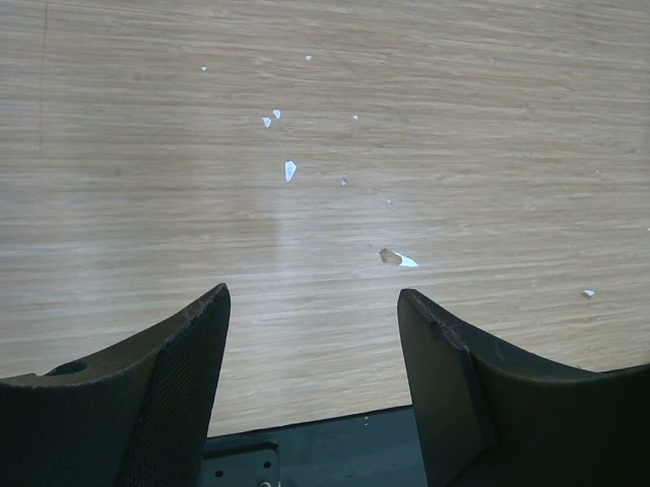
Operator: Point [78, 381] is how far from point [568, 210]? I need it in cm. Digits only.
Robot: 44.9
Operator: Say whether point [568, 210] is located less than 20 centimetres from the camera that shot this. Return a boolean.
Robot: False
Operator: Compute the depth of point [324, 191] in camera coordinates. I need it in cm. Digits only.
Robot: 33.3
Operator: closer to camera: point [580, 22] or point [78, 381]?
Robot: point [78, 381]
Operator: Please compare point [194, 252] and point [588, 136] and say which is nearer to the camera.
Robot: point [194, 252]
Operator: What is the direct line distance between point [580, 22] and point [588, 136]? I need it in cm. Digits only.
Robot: 10.7
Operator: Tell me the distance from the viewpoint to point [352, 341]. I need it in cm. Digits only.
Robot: 35.8
